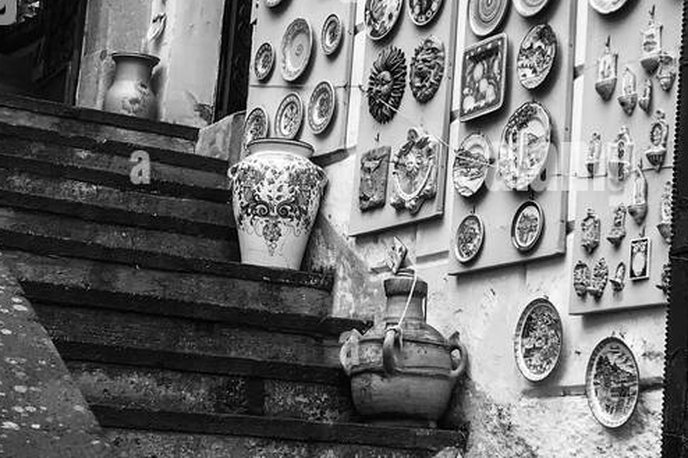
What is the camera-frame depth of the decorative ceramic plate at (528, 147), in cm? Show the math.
Opposite edges: (534, 101), (516, 192)
True size across the view ≈ 28.8 cm
Apparent size = √((534 - 516)² + (192 - 101)²) = 93 px
Focal length ≈ 1450 px
Distance = focal length × true size / apparent size = 1450 × 28.8 / 93 = 449.0 cm
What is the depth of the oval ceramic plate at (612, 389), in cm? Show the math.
Opposite edges: (614, 335), (613, 432)
True size across the view ≈ 27.1 cm
Apparent size = √((614 - 613)² + (432 - 335)²) = 97 px
Distance = focal length × true size / apparent size = 1450 × 27.1 / 97 = 405.1 cm
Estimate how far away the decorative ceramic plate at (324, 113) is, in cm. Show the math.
Opposite edges: (321, 81), (321, 137)
True size across the view ≈ 22.2 cm
Apparent size = 137 - 81 = 56 px
Distance = focal length × true size / apparent size = 1450 × 22.2 / 56 = 574.8 cm
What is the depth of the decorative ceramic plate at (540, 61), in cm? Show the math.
Opposite edges: (549, 25), (524, 89)
True size across the view ≈ 21.4 cm
Apparent size = √((549 - 524)² + (89 - 25)²) = 69 px
Distance = focal length × true size / apparent size = 1450 × 21.4 / 69 = 449.7 cm
